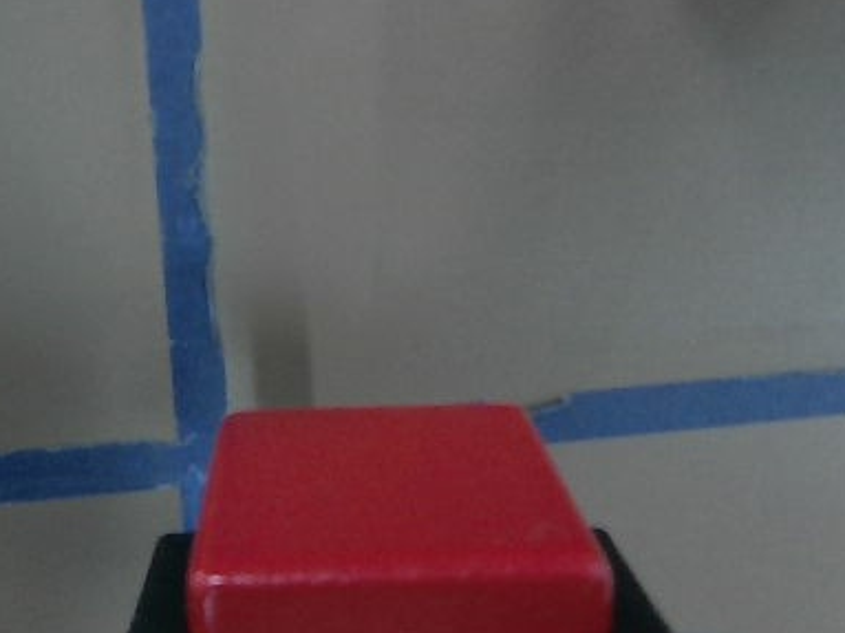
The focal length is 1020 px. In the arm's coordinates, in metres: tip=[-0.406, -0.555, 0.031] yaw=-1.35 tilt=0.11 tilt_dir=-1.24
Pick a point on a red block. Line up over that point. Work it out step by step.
Red block: at (404, 578)
Going straight down, the gripper lands at: (378, 586)
Offset right in the picture ≈ -0.003 m
Offset up in the picture ≈ 0.016 m
Picture right, in the arm's axes = (cos(yaw), sin(yaw)) = (cos(-1.35), sin(-1.35)) = (0.219, -0.976)
Picture up, in the arm's axes = (-sin(yaw), cos(yaw)) = (0.976, 0.219)
Move = offset right × picture right + offset up × picture up = -0.003 × (0.219, -0.976) + 0.016 × (0.976, 0.219) = (0.015, 0.006) m
Target = tip + move = (-0.406, -0.555) + (0.015, 0.006) = (-0.391, -0.549) m
Length of the move = √(0.015² + 0.006²) = 0.016 m
Lined up to begin with (within 0.02 m)? 0.016 < 0.02, so yes
